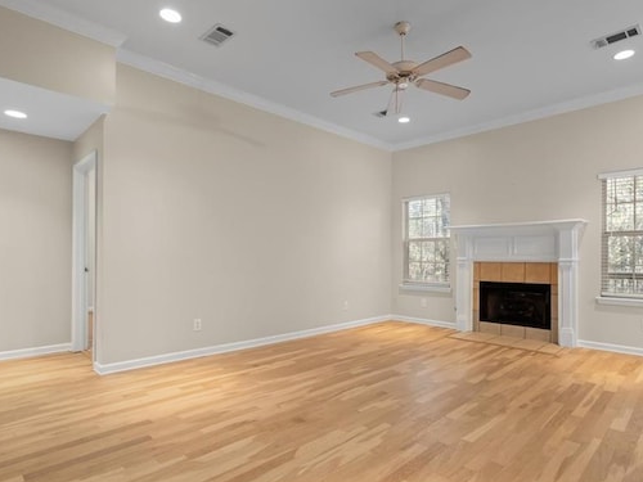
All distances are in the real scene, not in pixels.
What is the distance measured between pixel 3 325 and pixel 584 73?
7.06 metres

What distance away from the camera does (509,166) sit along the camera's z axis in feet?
18.7

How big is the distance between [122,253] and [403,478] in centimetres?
338

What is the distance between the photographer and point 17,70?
3.30m

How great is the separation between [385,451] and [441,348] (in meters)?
2.79

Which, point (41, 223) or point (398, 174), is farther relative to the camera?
point (398, 174)

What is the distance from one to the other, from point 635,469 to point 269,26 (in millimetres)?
4129

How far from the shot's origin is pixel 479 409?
2.91m

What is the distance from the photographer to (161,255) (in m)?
4.31

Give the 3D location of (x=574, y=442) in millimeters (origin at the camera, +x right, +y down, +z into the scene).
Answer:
(1596, 1275, 2359)

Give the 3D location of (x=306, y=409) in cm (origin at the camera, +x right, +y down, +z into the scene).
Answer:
(-11, 130, 298)

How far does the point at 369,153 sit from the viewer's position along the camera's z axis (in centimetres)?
687

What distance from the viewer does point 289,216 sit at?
18.3ft

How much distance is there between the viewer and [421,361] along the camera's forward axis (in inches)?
168

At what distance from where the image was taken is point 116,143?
13.3 feet

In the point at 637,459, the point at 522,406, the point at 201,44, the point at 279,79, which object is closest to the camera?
the point at 637,459

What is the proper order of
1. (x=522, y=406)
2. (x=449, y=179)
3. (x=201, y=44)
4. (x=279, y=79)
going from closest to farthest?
(x=522, y=406), (x=201, y=44), (x=279, y=79), (x=449, y=179)

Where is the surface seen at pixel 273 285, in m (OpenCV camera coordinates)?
(-0.65, 0.62, 5.33)

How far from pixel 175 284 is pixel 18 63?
2.36m

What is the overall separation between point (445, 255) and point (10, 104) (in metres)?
5.87

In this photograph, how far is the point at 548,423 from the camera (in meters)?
2.65

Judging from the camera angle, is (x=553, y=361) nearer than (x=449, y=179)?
Yes

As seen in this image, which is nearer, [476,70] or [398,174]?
[476,70]
